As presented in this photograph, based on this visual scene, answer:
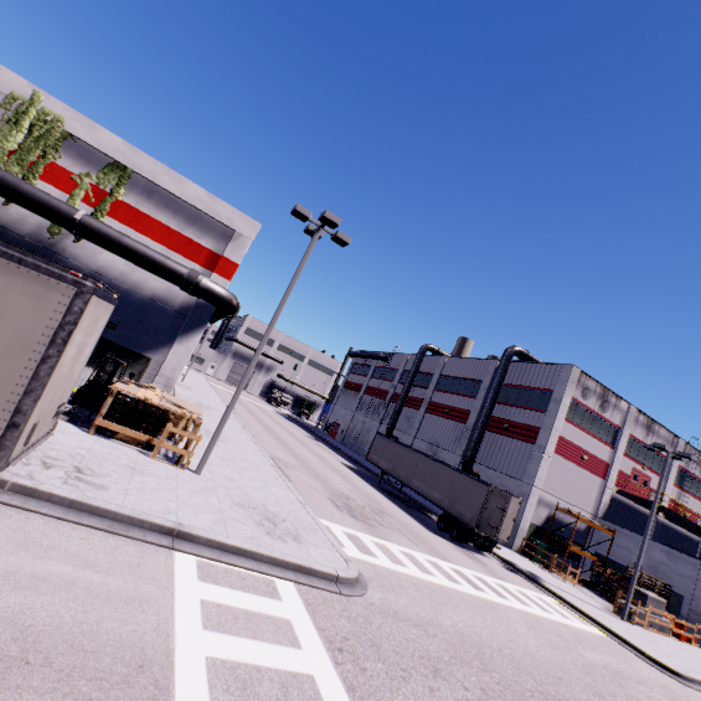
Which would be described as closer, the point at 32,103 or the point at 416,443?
the point at 32,103

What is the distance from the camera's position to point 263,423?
4008cm

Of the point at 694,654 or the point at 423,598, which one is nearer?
the point at 423,598

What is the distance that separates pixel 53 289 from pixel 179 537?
6.08m

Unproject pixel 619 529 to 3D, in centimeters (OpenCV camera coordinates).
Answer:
(2102, 1391, 3193)

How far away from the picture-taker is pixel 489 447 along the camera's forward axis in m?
35.7

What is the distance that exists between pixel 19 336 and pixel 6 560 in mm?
3464

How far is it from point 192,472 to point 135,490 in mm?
3564

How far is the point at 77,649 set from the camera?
5.09 metres

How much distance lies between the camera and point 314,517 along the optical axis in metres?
14.5

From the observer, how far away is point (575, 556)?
1300 inches

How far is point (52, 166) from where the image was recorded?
17.0 meters

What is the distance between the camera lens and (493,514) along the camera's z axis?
2367cm

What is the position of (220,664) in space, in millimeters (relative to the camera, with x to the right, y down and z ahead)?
(-1914, 4591, 5983)

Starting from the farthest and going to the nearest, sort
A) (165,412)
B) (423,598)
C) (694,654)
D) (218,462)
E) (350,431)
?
(350,431) → (694,654) → (218,462) → (165,412) → (423,598)

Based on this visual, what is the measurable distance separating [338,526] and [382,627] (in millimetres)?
6650

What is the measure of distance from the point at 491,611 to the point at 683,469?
36.1 meters

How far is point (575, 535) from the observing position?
32.8 m

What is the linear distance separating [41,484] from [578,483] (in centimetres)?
3589

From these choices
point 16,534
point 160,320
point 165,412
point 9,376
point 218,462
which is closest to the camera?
point 9,376

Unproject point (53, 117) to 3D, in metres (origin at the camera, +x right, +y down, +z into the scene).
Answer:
(-12.88, -10.13, 16.65)

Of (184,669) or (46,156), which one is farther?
(46,156)

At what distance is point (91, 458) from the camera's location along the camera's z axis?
10.5m
